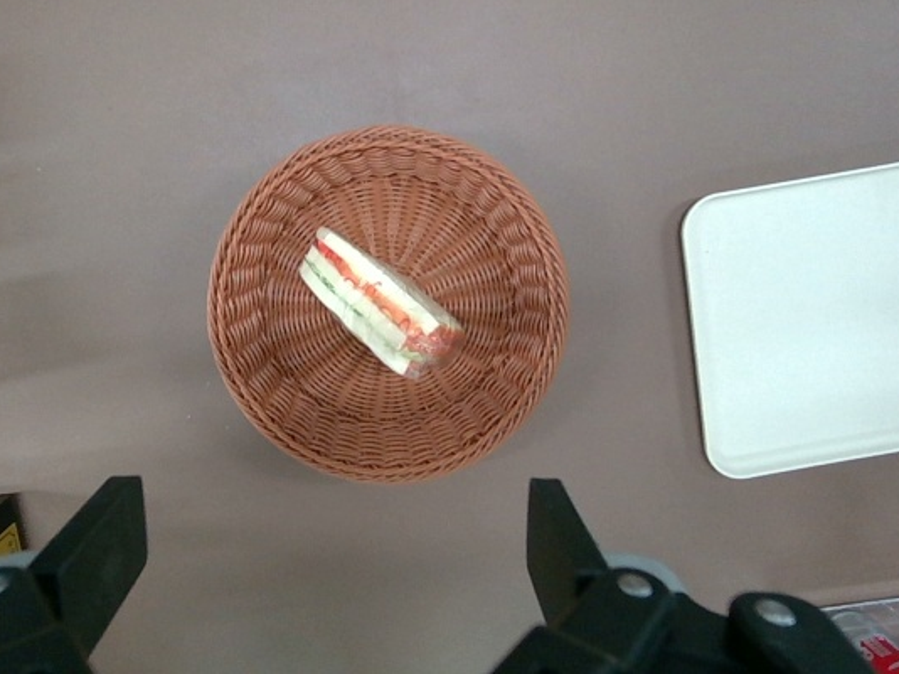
Edge to edge, how wide is the basket?
A) 28.9 cm
B) 42.3 cm
A
At what distance from the camera does the basket appear?
A) 56.0 cm
B) 28.1 cm
A
